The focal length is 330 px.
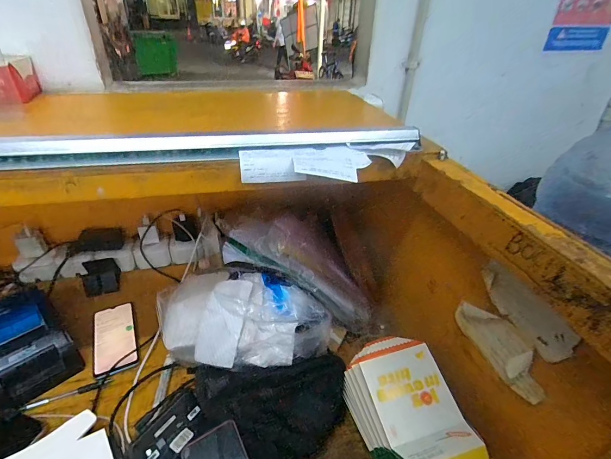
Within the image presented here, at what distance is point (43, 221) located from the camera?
29.46 inches

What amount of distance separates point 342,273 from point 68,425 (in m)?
0.51

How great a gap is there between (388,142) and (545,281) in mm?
244

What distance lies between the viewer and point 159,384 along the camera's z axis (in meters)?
0.57

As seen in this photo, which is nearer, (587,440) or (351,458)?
(587,440)

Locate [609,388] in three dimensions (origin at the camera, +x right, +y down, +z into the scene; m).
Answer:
(0.244, 0.128, 0.268)

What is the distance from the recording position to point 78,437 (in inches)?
18.56

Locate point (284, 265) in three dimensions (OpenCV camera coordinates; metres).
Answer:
(-0.038, 0.065, 0.608)

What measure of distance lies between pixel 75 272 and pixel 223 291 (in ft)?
1.51

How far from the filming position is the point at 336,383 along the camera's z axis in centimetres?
54.5

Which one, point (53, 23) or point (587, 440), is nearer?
point (587, 440)

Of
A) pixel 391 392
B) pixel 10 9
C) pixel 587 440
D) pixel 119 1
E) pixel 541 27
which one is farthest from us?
pixel 119 1

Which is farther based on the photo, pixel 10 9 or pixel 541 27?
pixel 541 27

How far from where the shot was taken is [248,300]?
0.52 metres

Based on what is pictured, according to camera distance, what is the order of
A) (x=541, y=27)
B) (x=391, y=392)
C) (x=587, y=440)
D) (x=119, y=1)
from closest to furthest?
(x=587, y=440)
(x=391, y=392)
(x=541, y=27)
(x=119, y=1)

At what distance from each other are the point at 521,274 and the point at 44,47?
0.85 meters

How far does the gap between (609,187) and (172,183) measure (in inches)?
34.62

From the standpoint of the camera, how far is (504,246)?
0.34m

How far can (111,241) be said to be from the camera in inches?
32.22

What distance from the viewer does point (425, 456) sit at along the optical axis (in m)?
0.39

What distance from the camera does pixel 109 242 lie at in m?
0.82

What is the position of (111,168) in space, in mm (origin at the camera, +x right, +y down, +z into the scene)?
(-216, -68, 372)

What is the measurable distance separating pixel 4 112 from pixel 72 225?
332 millimetres
